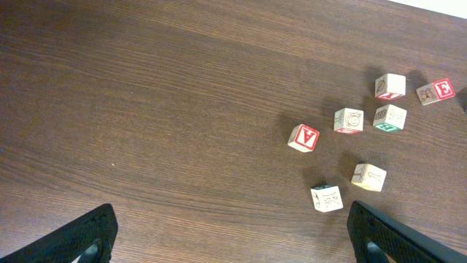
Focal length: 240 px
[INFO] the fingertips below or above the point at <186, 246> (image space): above
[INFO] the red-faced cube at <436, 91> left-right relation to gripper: right
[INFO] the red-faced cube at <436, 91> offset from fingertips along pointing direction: 29 cm
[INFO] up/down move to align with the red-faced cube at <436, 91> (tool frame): down: 3 cm
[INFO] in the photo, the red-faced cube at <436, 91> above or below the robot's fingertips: above
